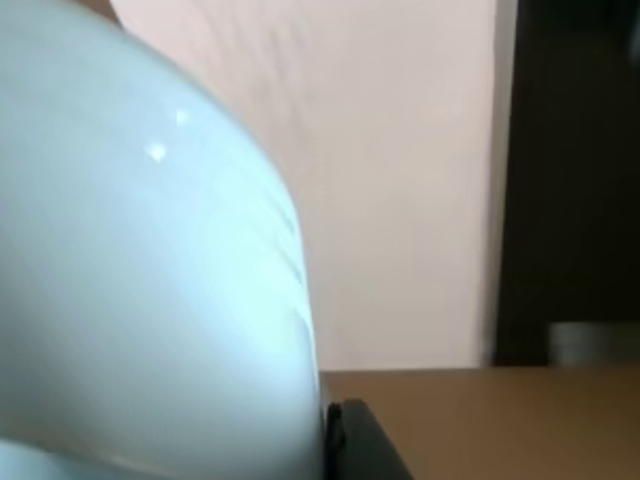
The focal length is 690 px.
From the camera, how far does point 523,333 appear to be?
4.127 feet

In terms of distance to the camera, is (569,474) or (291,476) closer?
(291,476)

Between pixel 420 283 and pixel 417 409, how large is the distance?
364mm

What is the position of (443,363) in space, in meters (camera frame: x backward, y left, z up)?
(-1.331, -0.236, -0.234)

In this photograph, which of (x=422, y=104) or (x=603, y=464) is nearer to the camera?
(x=422, y=104)

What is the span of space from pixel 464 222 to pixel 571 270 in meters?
0.281

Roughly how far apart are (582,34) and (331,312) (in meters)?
0.611

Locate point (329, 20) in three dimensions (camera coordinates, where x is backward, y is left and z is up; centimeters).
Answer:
(-62.2, -0.9, 20.4)

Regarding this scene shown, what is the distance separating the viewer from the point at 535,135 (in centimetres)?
80.6

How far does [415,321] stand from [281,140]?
52.0 cm

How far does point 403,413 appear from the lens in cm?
131.5

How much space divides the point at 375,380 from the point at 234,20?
90.7 centimetres

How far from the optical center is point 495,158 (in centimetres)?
80.3

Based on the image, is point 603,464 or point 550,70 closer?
point 550,70

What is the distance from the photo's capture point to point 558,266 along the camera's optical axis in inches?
42.48

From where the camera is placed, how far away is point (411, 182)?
2.735 ft

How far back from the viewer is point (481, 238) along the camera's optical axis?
3.126 ft

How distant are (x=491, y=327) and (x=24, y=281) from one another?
1.195 meters

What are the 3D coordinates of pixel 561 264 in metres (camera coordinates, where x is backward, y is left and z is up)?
(-1.074, -0.376, -0.036)

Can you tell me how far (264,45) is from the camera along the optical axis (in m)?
0.648

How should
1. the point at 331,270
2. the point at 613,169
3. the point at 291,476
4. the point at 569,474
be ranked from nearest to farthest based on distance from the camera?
the point at 291,476 < the point at 613,169 < the point at 331,270 < the point at 569,474

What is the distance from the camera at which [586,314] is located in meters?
1.231

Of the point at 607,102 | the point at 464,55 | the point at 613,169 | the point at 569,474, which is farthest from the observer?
the point at 569,474
